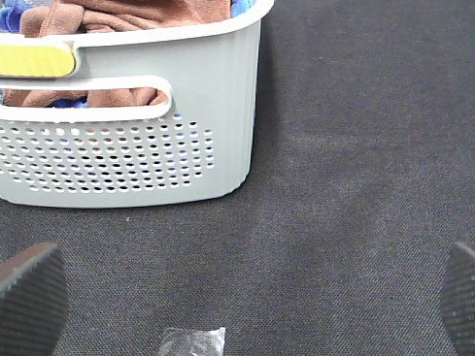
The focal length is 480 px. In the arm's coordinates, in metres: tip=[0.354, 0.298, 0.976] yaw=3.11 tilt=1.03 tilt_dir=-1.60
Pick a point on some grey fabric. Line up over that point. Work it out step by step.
Grey fabric: at (412, 129)
Spot straight below the gripper: below the picture
Error right in the picture ≈ 0.164 m
Error up in the picture ≈ 0.275 m
Picture right, in the arm's axes = (cos(yaw), sin(yaw)) = (cos(3.11), sin(3.11)) = (-1.000, 0.032)
Picture up, in the arm's axes = (-sin(yaw), cos(yaw)) = (-0.032, -1.000)
Move = error right × picture right + error up × picture up = 0.164 × (-1.000, 0.032) + 0.275 × (-0.032, -1.000) = (-0.173, -0.270) m
New position = tip + move = (0.354, 0.298) + (-0.173, -0.270) = (0.181, 0.028) m
Length of the move = √((-0.173)² + (-0.270)²) = 0.321 m
Already lined up (within 0.02 m)? 0.321 ≥ 0.02, so no
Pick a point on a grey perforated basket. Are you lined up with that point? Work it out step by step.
Grey perforated basket: at (179, 151)
Spot straight below the gripper: below the picture
Error right in the picture ≈ -0.056 m
Error up in the picture ≈ 0.176 m
Picture right, in the arm's axes = (cos(yaw), sin(yaw)) = (cos(3.11), sin(3.11)) = (-1.000, 0.032)
Picture up, in the arm's axes = (-sin(yaw), cos(yaw)) = (-0.032, -1.000)
Move = error right × picture right + error up × picture up = -0.056 × (-1.000, 0.032) + 0.176 × (-0.032, -1.000) = (0.050, -0.178) m
New position = tip + move = (0.354, 0.298) + (0.050, -0.178) = (0.404, 0.120) m
Length of the move = √(0.050² + (-0.178)²) = 0.185 m
Lined up (within 0.02 m)? 0.185 ≥ 0.02, so no
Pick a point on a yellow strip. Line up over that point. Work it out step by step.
Yellow strip: at (50, 61)
Spot straight below the gripper: below the picture
Error right in the picture ≈ -0.115 m
Error up in the picture ≈ 0.159 m
Picture right, in the arm's axes = (cos(yaw), sin(yaw)) = (cos(3.11), sin(3.11)) = (-1.000, 0.032)
Picture up, in the arm's axes = (-sin(yaw), cos(yaw)) = (-0.032, -1.000)
Move = error right × picture right + error up × picture up = -0.115 × (-1.000, 0.032) + 0.159 × (-0.032, -1.000) = (0.110, -0.163) m
New position = tip + move = (0.354, 0.298) + (0.110, -0.163) = (0.464, 0.135) m
Length of the move = √(0.110² + (-0.163)²) = 0.197 m
Already lined up (within 0.02 m)? 0.197 ≥ 0.02, so no
